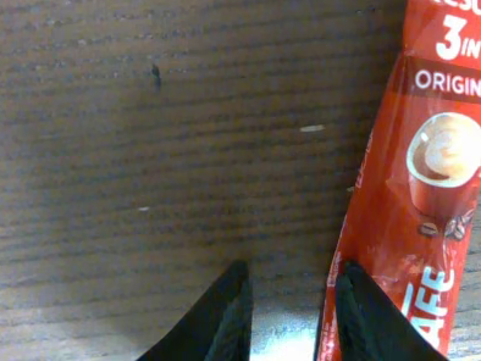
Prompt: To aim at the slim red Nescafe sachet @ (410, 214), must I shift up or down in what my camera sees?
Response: up

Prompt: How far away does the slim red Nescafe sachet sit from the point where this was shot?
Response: 8.7 centimetres

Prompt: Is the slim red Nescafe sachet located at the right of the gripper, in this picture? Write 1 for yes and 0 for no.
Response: 1

